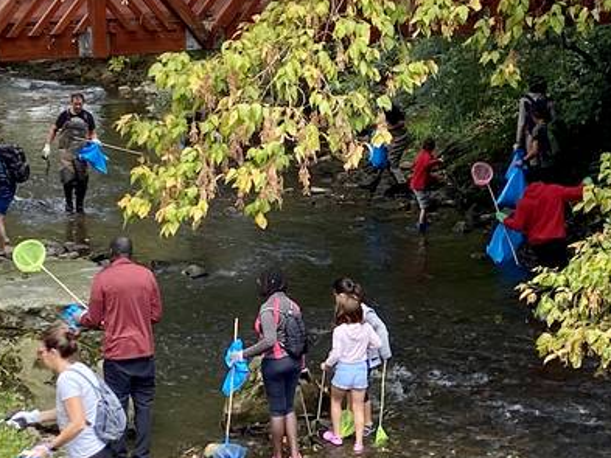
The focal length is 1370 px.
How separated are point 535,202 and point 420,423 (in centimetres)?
415

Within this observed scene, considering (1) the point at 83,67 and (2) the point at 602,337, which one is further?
(1) the point at 83,67

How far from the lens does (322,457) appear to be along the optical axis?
10.7 m

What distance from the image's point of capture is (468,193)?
18.8 meters

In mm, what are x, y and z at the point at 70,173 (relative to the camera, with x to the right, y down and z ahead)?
(-3076, -732, 18187)

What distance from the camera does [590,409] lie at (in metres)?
11.6

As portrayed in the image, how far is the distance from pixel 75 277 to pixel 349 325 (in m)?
2.94

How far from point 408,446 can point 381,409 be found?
387mm

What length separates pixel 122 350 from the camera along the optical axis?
33.2 ft

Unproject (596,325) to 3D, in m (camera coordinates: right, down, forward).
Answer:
(1.94, 0.64, 9.05)

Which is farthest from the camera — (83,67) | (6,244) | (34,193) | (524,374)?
(83,67)

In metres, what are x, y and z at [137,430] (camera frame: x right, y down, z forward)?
(-1.27, 1.53, 10.41)

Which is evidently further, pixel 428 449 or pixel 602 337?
pixel 428 449

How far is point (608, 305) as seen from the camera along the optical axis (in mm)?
9155

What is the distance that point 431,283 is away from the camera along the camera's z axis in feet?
51.1

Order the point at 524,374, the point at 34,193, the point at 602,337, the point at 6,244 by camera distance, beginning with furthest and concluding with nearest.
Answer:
the point at 34,193 > the point at 6,244 > the point at 524,374 > the point at 602,337

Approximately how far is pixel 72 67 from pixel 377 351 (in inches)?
849

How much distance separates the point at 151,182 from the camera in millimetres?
9766

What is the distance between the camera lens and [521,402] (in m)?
11.8

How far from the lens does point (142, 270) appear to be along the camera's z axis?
1016cm

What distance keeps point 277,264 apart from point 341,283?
6.01 meters

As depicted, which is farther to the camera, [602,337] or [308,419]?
[308,419]

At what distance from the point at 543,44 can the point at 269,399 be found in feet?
32.2
